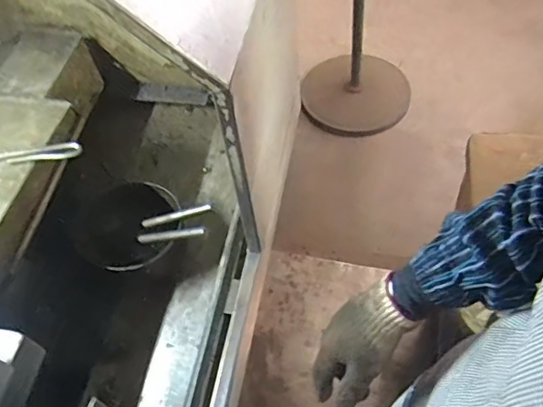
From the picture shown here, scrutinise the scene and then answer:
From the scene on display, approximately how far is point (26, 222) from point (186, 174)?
36.1 centimetres

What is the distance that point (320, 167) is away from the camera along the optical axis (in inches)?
80.46

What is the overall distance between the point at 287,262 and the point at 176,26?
1234 mm

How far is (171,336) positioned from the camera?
2.893ft

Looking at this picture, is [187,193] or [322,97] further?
[322,97]

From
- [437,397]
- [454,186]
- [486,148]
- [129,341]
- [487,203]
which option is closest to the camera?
[487,203]

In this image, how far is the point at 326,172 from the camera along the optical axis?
79.55 inches

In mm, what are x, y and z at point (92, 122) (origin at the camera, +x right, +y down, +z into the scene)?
(-380, -172, 1134)

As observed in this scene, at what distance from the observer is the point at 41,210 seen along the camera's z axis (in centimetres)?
80.5

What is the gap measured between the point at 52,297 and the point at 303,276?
0.93 m

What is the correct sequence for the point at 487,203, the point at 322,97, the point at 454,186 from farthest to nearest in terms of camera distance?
the point at 322,97 → the point at 454,186 → the point at 487,203

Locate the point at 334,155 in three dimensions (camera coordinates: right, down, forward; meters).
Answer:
(0.254, -0.193, 2.100)

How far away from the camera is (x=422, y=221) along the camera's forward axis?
185.6 cm

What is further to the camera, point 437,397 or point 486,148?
point 486,148

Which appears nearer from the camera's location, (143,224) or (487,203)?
(487,203)

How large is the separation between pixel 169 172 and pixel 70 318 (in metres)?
0.36

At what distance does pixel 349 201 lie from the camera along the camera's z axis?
1.93 meters

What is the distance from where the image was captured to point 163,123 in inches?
45.61

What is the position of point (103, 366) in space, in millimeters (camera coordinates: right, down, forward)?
(-270, 263, 851)

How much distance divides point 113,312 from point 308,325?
2.595ft

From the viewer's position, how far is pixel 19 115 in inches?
34.89

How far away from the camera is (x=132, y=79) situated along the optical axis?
115.4cm

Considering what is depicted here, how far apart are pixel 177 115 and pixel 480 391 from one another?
91.0 cm
